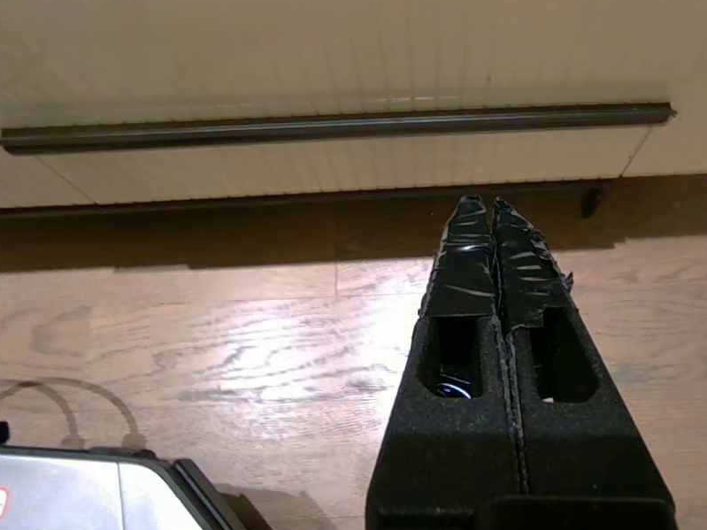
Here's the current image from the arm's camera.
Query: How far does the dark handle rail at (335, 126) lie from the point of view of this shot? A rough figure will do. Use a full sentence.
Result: Measured from the camera, the dark handle rail at (335, 126) is 50 centimetres away.
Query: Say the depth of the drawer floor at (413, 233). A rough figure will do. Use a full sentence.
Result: I'd need a view that shows the drawer floor, and this one doesn't.
